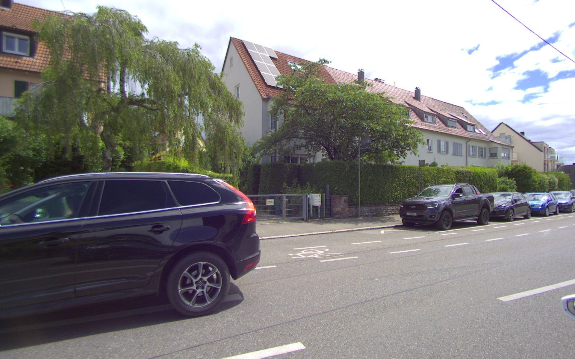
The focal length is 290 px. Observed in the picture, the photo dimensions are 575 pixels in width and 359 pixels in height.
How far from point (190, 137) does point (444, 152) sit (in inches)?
1346

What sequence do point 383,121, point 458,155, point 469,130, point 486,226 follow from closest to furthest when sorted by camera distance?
point 486,226 < point 383,121 < point 458,155 < point 469,130

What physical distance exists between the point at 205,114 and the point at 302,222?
5.44m

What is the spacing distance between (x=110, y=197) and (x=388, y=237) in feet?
25.8

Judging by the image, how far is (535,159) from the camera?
4983 centimetres

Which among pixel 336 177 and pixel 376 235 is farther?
pixel 336 177

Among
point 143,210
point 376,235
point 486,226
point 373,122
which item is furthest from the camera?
point 373,122

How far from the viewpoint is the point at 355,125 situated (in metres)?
14.0

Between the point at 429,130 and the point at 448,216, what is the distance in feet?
81.1

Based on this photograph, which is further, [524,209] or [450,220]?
[524,209]

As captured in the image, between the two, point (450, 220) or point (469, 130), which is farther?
point (469, 130)

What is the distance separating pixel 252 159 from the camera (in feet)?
61.2

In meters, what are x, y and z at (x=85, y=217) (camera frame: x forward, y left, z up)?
(3.06, 2.12, -0.35)

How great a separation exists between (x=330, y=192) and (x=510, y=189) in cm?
2135

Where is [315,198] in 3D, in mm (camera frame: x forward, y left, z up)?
(13058, -1141, -719)

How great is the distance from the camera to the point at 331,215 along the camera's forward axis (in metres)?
13.4

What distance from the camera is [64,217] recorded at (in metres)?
2.99

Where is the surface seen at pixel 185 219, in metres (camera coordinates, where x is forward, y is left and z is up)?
(3.46, 1.22, -0.42)

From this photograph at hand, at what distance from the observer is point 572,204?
22.3m

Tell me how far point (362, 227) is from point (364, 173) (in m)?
4.15

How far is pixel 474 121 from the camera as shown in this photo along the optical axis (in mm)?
45797

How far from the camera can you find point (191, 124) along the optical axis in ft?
30.7

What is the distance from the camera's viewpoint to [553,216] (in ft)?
53.1
